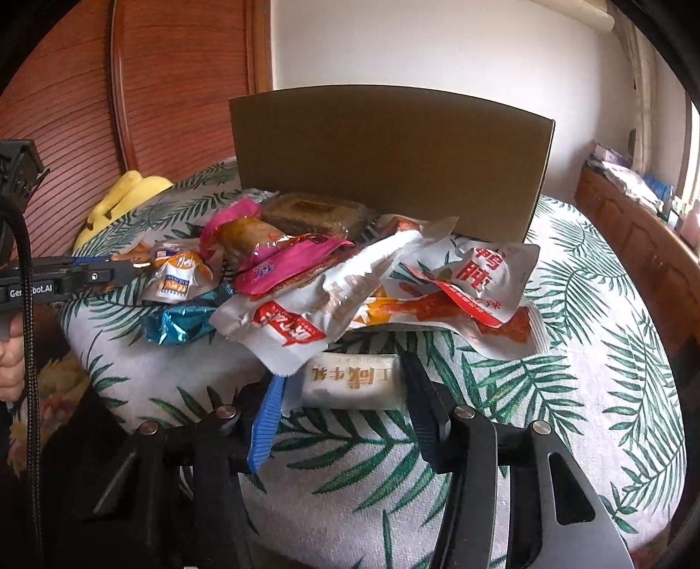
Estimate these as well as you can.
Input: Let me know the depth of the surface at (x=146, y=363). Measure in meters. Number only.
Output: 0.119
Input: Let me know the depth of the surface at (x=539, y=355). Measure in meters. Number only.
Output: 0.128
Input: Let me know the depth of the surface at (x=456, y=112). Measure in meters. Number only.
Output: 0.159
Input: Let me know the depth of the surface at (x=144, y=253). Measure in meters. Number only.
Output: 0.177
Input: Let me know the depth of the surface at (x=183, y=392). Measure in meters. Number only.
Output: 0.110
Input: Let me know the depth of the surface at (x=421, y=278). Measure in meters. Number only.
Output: 0.153
